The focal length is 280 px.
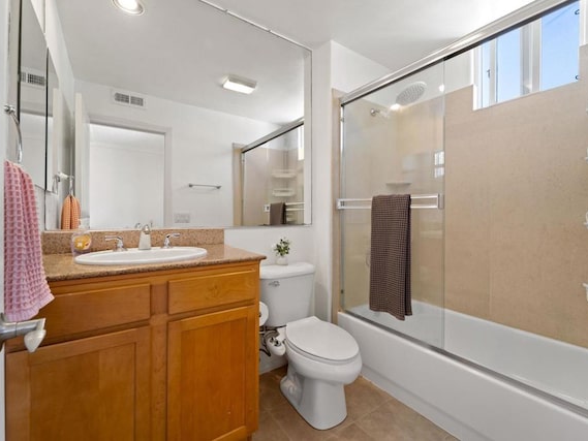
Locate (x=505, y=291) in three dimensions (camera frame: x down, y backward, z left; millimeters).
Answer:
(460, -1739, -1371)

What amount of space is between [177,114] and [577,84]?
88.2 inches

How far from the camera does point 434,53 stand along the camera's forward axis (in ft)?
5.12

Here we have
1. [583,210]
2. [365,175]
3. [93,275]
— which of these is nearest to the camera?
[93,275]

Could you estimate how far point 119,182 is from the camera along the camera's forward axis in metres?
1.52

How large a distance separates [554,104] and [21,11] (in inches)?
98.0

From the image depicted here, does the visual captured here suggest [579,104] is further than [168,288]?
Yes

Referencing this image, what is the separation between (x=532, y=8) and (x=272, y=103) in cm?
151

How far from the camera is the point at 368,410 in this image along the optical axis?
5.14ft

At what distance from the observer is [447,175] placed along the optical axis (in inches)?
81.4

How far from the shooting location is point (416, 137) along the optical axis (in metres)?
1.87

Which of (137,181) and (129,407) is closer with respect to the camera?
(129,407)

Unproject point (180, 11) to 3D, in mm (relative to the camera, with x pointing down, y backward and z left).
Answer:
(-1227, -1658, 665)

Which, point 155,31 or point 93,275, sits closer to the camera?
point 93,275

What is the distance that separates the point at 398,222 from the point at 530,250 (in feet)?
2.65

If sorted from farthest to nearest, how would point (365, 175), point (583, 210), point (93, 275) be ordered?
point (365, 175) → point (583, 210) → point (93, 275)

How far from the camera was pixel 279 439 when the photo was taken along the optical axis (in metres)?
1.38

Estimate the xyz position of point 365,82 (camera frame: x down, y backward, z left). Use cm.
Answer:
(-116, -230, -60)

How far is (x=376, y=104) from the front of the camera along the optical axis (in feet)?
6.67

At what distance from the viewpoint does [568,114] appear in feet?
4.78

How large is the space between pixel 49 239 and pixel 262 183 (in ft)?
3.90

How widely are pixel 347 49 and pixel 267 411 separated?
8.38 ft

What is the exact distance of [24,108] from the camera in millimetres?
1047
